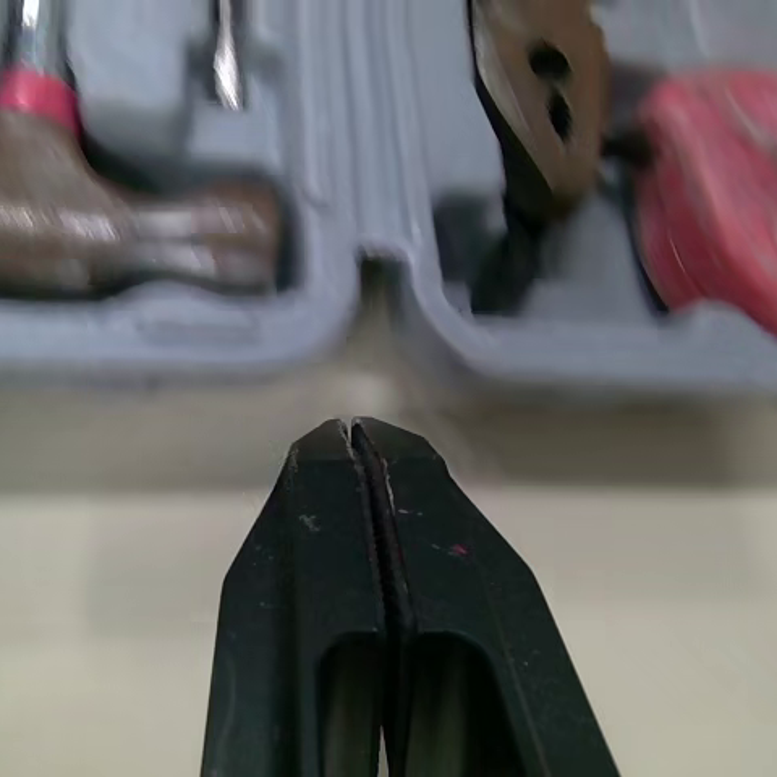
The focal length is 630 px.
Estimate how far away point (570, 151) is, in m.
0.104
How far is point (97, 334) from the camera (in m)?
0.079
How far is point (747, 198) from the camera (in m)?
0.104
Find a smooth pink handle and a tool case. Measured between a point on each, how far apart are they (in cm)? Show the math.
Smooth pink handle: at (26, 93), depth ≈ 8.9 cm
Tool case: at (365, 120), depth ≈ 9.7 cm
Gap in the image plane ≈ 4.9 cm
Depth gap = 9.7 - 8.9 = 0.8 cm
Total distance = √(gap in the image plane² + depth gap²) = √(4.9² + 0.8²) = 5.0 cm
